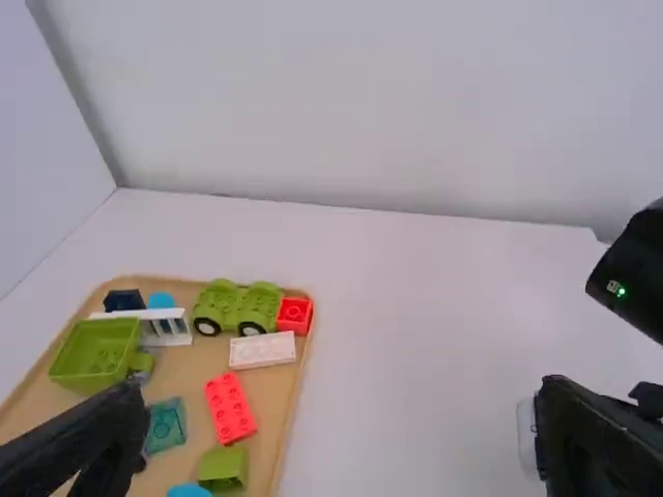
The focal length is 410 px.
<question>how far is the surface at [314, 48] from the surface at [625, 469] in real life
Reply in plain English.</question>
<answer>Straight line: 50.6 centimeters.</answer>
<question>Which is farther out, the surface at [350, 98] or the surface at [125, 369]? Reply in plain English.</question>
<answer>That would be the surface at [350, 98].</answer>
<question>What's the camera depth reading for the surface at [305, 76]? Reply in plain English.</question>
<answer>It's roughly 50.4 centimeters from the lens.</answer>
<question>How far back from the lens is the surface at [222, 273]? Reply in plain English.</question>
<answer>Its depth is about 49.7 centimeters.</answer>
<question>What margin of depth does the surface at [314, 48] have over the surface at [261, 382]? Reply in plain English.</question>
<answer>My estimate is 9.6 centimeters.</answer>
<question>distance camera the surface at [625, 469]
Reply in plain English.</question>
<answer>Approximately 6.6 centimeters.</answer>
<question>what is distance between the surface at [261, 382] and the surface at [125, 369]
Reply in plain English.</question>
<answer>~12.6 centimeters</answer>
